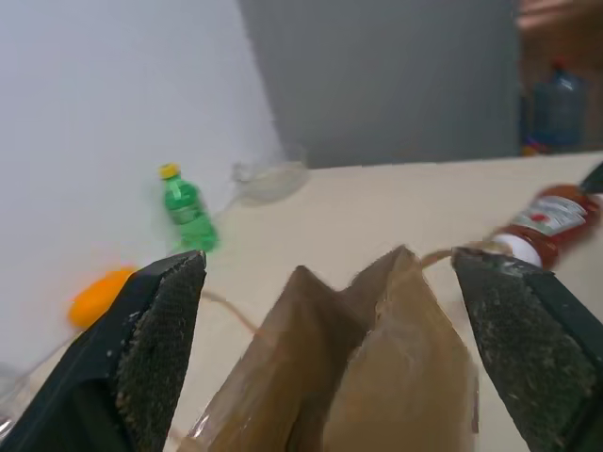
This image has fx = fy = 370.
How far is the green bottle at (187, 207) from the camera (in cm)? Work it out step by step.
Physical size ≈ 5.3 cm
Endpoints: (170, 214), (202, 202)
Apparent size = √((202 − 170)² + (214 − 202)²) = 34 px
Distance = focal length × physical size / apparent size = 370 × 5.3 / 34 = 57.7 cm
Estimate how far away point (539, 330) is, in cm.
6.9
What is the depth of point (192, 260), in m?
0.10
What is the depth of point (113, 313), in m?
0.07
